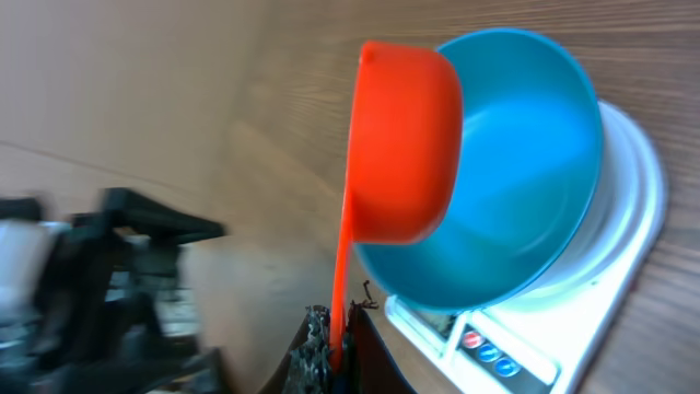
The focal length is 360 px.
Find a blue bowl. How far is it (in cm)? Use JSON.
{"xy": [531, 160], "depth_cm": 23.2}
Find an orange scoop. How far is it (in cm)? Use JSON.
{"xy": [407, 105], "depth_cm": 9.0}
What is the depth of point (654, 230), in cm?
19.2
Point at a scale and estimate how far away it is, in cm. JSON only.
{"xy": [516, 346], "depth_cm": 22.9}
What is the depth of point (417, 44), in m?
0.41
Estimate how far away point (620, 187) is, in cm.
18.9
